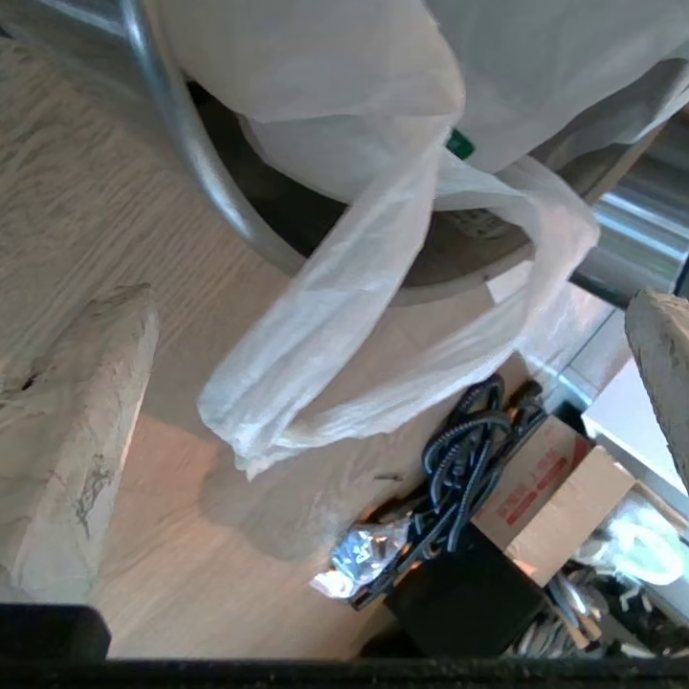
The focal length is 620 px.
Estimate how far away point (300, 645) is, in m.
1.240
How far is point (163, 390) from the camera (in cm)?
57.4
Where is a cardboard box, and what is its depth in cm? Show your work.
Pixel: (596, 486)
Opposite edges: (550, 498), (590, 533)
Apparent size = sqrt((590 - 550)^2 + (533 - 498)^2) = 53 px
Actual size: about 10.5 cm
Depth = focal length * actual size / apparent size = 620 * 10.5 / 53 = 122.8 cm
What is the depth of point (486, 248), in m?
0.177
